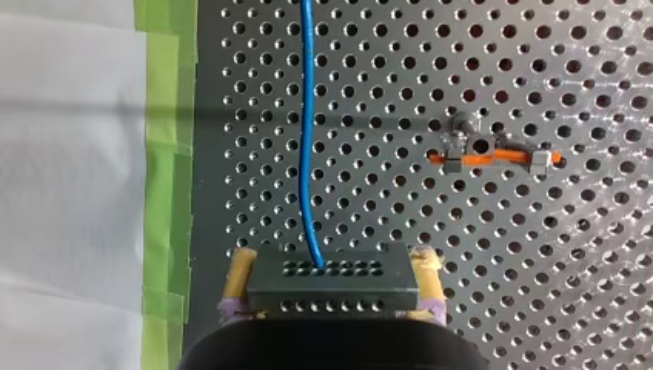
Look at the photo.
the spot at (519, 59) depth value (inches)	12
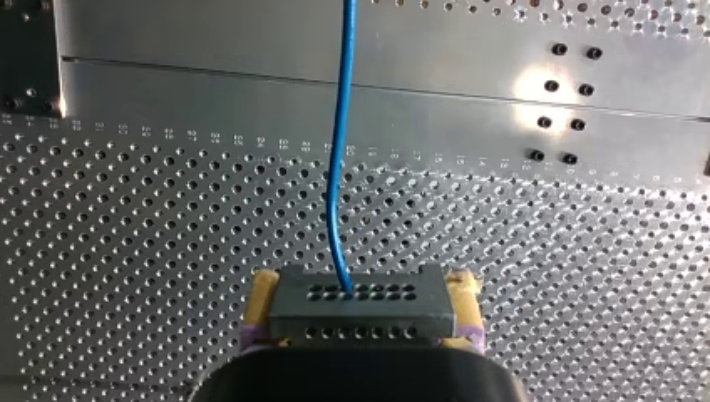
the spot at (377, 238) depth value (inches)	19
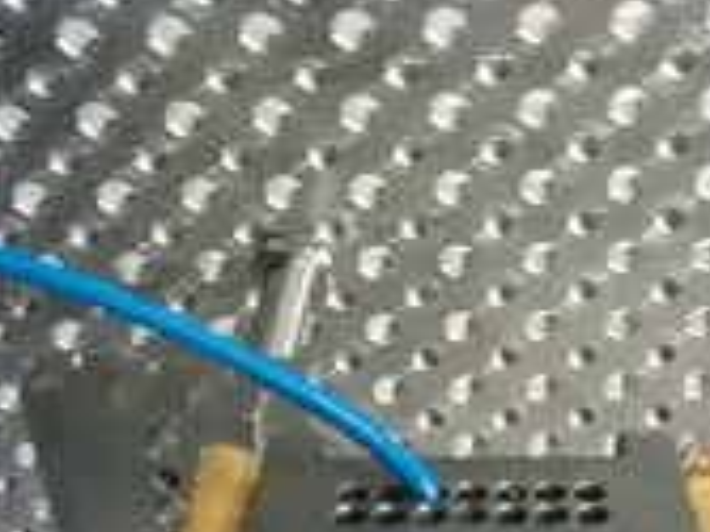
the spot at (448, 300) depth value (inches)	12
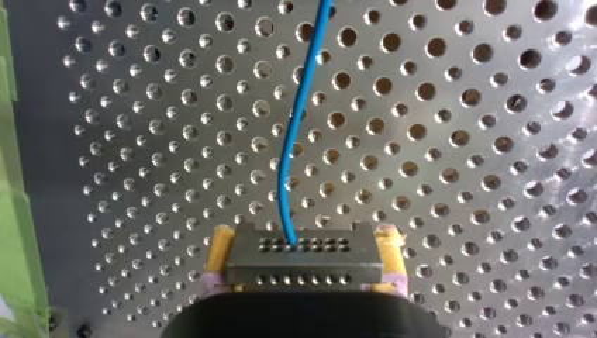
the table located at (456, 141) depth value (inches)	8
